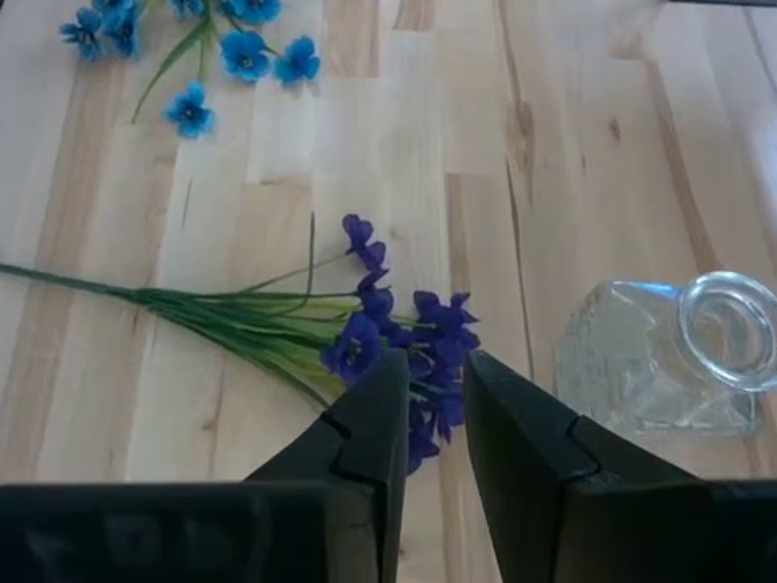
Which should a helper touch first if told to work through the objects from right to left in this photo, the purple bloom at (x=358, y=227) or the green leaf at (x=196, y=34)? the purple bloom
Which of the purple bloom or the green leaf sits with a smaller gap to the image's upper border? the green leaf
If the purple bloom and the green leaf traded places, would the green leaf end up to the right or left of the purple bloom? right
